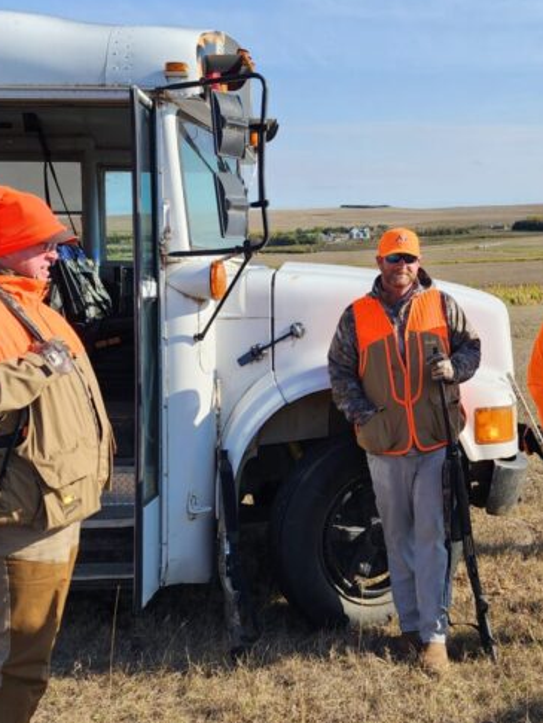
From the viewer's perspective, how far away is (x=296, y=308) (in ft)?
16.1

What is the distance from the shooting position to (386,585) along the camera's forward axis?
5.07m

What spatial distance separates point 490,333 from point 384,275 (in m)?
0.83

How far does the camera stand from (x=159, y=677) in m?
4.57

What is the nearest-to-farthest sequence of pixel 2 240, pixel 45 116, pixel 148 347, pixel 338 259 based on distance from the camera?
pixel 2 240
pixel 148 347
pixel 45 116
pixel 338 259

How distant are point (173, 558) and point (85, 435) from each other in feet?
4.94

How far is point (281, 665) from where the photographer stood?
4602mm

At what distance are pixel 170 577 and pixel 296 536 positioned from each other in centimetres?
62

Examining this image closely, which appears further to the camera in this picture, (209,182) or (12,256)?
(209,182)

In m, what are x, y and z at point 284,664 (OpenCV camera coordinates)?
(0.07, 1.38, 4.62)

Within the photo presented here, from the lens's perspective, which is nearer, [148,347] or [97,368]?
[148,347]

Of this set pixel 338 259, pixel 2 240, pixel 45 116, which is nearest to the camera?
pixel 2 240

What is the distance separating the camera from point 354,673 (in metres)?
4.48

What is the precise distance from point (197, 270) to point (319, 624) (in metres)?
1.82

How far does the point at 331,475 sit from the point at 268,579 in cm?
122

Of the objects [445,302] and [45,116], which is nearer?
[445,302]

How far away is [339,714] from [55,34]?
315 centimetres

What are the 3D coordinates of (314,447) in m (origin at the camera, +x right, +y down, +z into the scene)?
(0.22, 0.42, 4.96)

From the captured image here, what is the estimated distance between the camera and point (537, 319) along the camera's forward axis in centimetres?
2386

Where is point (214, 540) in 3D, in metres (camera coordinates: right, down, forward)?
(-0.26, 0.84, 4.79)

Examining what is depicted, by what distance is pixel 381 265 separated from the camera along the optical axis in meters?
4.52

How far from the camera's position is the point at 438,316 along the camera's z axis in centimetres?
446

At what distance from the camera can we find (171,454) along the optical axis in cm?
466
